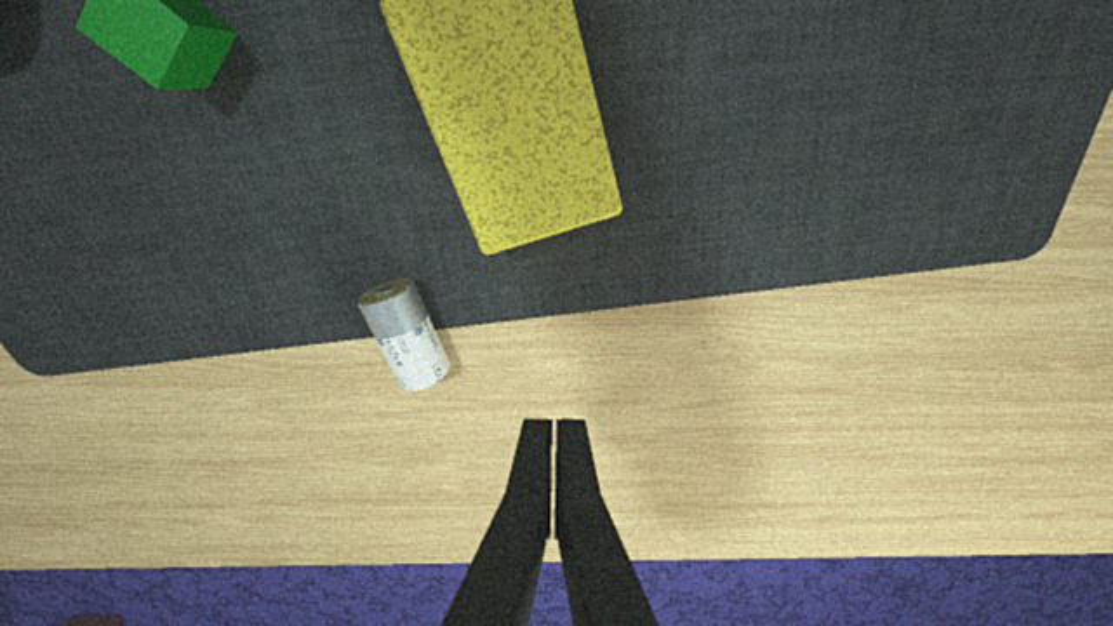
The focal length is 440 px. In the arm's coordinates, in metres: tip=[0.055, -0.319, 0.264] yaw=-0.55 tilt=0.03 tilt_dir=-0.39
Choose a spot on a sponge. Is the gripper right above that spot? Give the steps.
Sponge: pixel (510, 113)
Spot straight below the gripper: (549, 230)
Error right in the picture ~ -0.018 m
Error up in the picture ~ 0.064 m
Picture right, in the arm's axes = (cos(yaw), sin(yaw)) = (cos(-0.55), sin(-0.55)) = (0.853, -0.523)
Picture up, in the arm's axes = (-sin(yaw), cos(yaw)) = (0.523, 0.853)
Move = error right * picture right + error up * picture up = -0.018 * (0.853, -0.523) + 0.064 * (0.523, 0.853) = (0.018, 0.064) m
Goal = tip + move = (0.055, -0.319) + (0.018, 0.064) = (0.073, -0.255) m
Length of the move = sqrt(0.018**2 + 0.064**2) = 0.066 m
Lined up (within 0.02 m)? 0.066 >= 0.02, so no
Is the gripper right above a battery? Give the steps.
Battery: pixel (404, 332)
Spot straight below the gripper: (549, 230)
Error right in the picture ~ -0.082 m
Error up in the picture ~ -0.052 m
Picture right, in the arm's axes = (cos(yaw), sin(yaw)) = (cos(-0.55), sin(-0.55)) = (0.853, -0.523)
Picture up, in the arm's axes = (-sin(yaw), cos(yaw)) = (0.523, 0.853)
Move = error right * picture right + error up * picture up = -0.082 * (0.853, -0.523) + (-0.052) * (0.523, 0.853) = (-0.097, -0.001) m
Goal = tip + move = (0.055, -0.319) + (-0.097, -0.001) = (-0.042, -0.320) m
Length of the move = sqrt((-0.097)**2 + (-0.001)**2) = 0.097 m
Lined up (within 0.02 m)? 0.097 >= 0.02, so no
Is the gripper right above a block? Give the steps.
Block: pixel (160, 39)
Spot straight below the gripper: (549, 230)
Error right in the picture ~ -0.163 m
Error up in the picture ~ 0.089 m
Picture right, in the arm's axes = (cos(yaw), sin(yaw)) = (cos(-0.55), sin(-0.55)) = (0.853, -0.523)
Picture up, in the arm's axes = (-sin(yaw), cos(yaw)) = (0.523, 0.853)
Move = error right * picture right + error up * picture up = -0.163 * (0.853, -0.523) + 0.089 * (0.523, 0.853) = (-0.092, 0.161) m
Goal = tip + move = (0.055, -0.319) + (-0.092, 0.161) = (-0.037, -0.158) m
Length of the move = sqrt((-0.092)**2 + 0.161**2) = 0.185 m
Lined up (within 0.02 m)? 0.185 >= 0.02, so no
